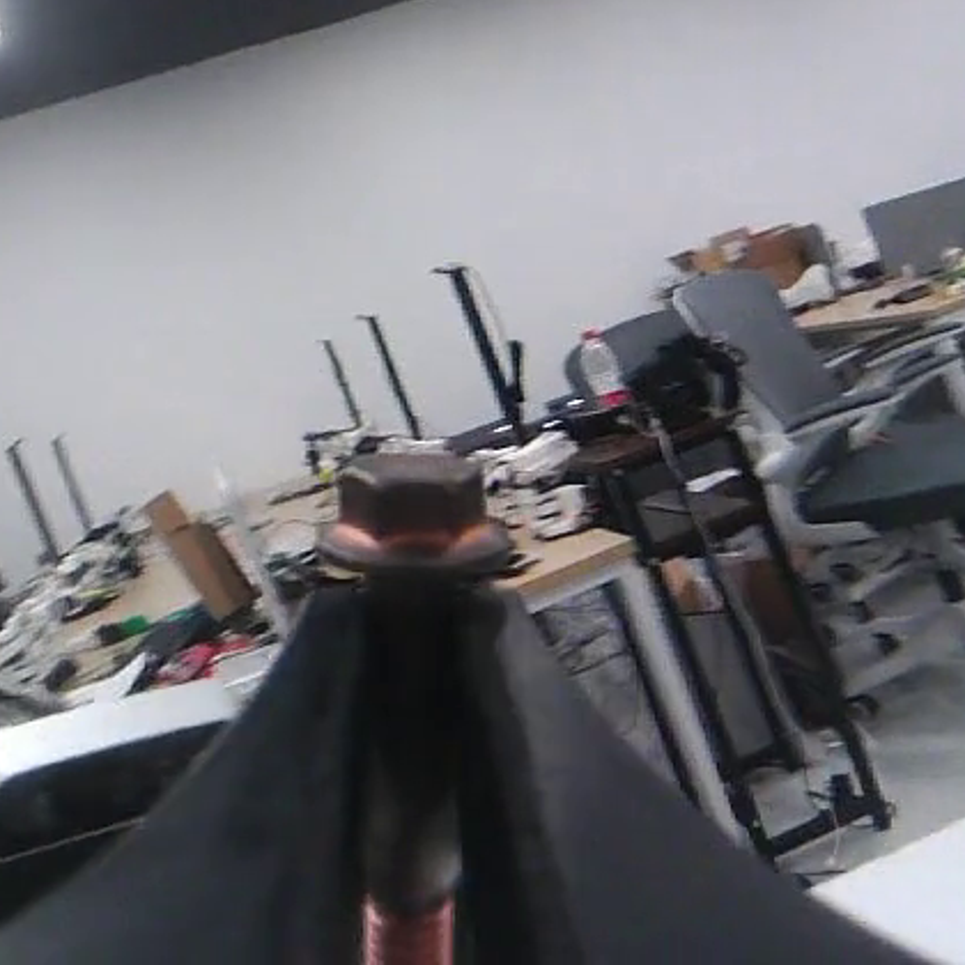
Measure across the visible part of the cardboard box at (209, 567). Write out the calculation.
Physical size ~ 27.5 cm
Edges: (161, 496), (238, 610)
Apparent size = sqrt((238 - 161)**2 + (610 - 496)**2) = 138 px
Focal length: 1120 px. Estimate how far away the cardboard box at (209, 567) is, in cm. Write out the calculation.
Distance from the camera = focal length * physical size / apparent size = 1120 * 27.5 / 138 = 223.2 cm
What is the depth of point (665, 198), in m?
4.532
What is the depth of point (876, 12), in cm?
457.9
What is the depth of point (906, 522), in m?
2.412
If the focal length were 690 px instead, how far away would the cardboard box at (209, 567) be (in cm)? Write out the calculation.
Distance from the camera = focal length * physical size / apparent size = 690 * 27.5 / 138 = 137.5 cm
